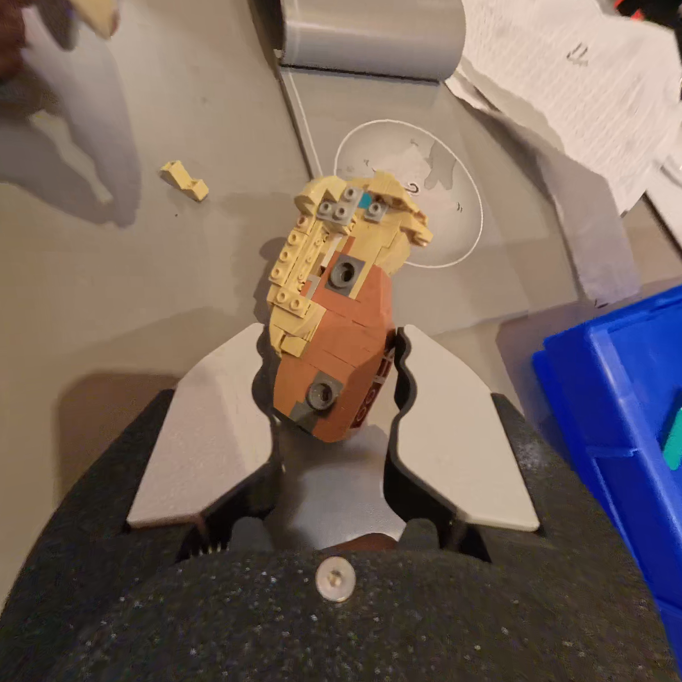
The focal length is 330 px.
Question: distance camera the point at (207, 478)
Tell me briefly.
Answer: Looks like 6.7 cm.

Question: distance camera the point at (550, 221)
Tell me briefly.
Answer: Depth: 26.4 cm.

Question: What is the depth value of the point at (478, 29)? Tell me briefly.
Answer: Somewhere near 26.9 cm.

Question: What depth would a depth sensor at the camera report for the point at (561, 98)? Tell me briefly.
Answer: Close to 25.6 cm.

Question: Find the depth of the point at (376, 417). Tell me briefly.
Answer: 17.1 cm, roughly.

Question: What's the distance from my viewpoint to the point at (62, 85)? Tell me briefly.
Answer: I'd say 16.5 cm.

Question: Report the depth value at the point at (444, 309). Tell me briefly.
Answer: Looks like 20.2 cm.

